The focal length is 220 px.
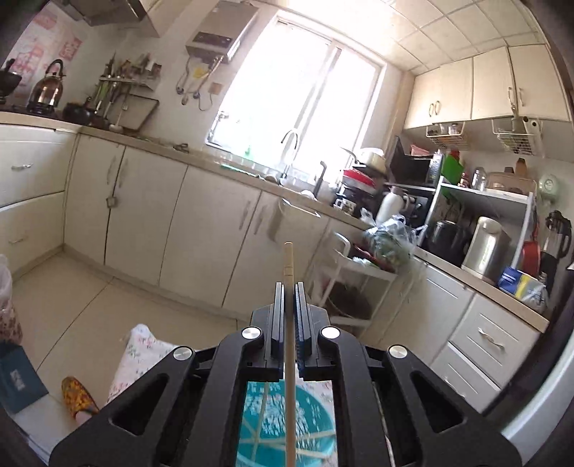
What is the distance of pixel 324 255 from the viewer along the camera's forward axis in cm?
106.0

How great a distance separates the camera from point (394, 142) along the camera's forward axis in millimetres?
1246

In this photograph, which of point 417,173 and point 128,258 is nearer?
point 128,258

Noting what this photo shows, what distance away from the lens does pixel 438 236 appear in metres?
0.977

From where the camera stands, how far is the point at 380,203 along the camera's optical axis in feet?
4.641

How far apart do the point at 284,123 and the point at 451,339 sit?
1.642 meters

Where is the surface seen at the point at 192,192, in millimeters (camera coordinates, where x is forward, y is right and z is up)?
(943, -430, 191)

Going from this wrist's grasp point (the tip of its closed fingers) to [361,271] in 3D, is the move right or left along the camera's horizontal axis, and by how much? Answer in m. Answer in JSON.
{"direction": "right", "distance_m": 0.328}

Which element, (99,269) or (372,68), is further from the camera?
(372,68)

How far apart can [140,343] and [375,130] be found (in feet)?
6.307

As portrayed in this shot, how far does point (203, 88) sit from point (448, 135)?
1.712 m

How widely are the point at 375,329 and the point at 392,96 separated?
183.9cm

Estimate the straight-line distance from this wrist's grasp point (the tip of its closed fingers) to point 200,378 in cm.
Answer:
7.7

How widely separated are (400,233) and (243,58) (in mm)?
1576

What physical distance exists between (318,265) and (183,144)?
3.925 ft

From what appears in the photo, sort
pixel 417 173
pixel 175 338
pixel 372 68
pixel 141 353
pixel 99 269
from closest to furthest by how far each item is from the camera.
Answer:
1. pixel 141 353
2. pixel 175 338
3. pixel 99 269
4. pixel 417 173
5. pixel 372 68

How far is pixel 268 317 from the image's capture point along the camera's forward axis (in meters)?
0.090

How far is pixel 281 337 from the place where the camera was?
78mm

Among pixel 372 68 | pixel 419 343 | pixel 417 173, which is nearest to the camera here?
pixel 419 343

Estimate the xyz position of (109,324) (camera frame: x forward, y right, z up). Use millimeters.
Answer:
(689, -784, -409)

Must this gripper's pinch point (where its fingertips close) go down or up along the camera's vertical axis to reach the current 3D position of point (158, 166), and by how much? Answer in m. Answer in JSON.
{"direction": "up", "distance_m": 0.348}

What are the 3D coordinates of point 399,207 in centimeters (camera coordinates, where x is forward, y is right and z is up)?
(116.8, 66.8, 15.2)

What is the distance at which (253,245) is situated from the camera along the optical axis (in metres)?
1.064

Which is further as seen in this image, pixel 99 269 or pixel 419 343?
pixel 99 269

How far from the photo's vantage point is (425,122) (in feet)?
4.085

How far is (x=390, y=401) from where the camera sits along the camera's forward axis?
50mm

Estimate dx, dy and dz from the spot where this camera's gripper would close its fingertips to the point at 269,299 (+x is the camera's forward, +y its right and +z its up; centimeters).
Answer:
(103.1, -8.7, -32.3)
